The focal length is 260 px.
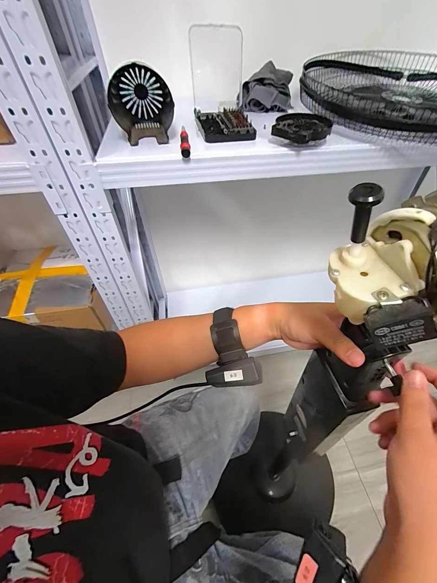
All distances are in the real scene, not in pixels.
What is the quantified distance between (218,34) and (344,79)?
44.5cm

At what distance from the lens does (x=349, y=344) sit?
0.25 meters

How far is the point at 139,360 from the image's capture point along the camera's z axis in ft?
1.12

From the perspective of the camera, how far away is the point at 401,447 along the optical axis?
188 mm

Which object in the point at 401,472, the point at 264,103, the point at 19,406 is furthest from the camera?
the point at 264,103

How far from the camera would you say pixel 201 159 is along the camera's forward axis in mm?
513

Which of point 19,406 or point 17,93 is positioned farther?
point 17,93

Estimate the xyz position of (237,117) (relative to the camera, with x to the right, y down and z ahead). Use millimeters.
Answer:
(45, -380, 575)

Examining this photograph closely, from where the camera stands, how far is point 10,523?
0.22m

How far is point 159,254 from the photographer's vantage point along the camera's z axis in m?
1.25

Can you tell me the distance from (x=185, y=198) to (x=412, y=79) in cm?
81.3

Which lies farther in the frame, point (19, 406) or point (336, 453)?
point (336, 453)

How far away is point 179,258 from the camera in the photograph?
4.168ft

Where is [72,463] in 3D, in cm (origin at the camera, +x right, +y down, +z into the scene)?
(-14.2, 16.9, 27.3)

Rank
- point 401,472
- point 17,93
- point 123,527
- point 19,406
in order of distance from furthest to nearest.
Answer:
point 17,93
point 123,527
point 19,406
point 401,472

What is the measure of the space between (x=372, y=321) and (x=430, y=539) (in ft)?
0.48

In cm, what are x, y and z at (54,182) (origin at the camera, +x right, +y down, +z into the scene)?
(-29.9, -20.2, 51.6)

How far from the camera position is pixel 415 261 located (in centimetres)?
16.2

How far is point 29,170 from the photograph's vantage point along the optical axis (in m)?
0.50

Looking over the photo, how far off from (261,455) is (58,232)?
107.6 cm

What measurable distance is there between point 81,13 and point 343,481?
1.52 meters

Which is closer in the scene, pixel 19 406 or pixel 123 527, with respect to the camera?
pixel 19 406

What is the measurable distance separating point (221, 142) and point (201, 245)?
698 mm
